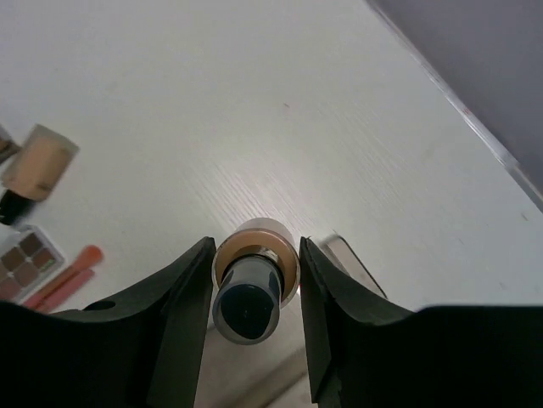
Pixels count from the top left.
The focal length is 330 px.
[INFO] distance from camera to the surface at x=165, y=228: 34.6 cm
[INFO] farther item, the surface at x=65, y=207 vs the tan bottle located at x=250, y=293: The surface at x=65, y=207
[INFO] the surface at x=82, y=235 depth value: 33.7 cm
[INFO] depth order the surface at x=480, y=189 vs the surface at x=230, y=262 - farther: The surface at x=480, y=189
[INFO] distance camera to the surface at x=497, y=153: 40.0 cm
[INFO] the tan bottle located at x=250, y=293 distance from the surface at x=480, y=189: 38.7 cm
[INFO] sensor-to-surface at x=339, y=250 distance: 35.8 cm
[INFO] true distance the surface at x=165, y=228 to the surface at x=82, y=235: 8.4 cm
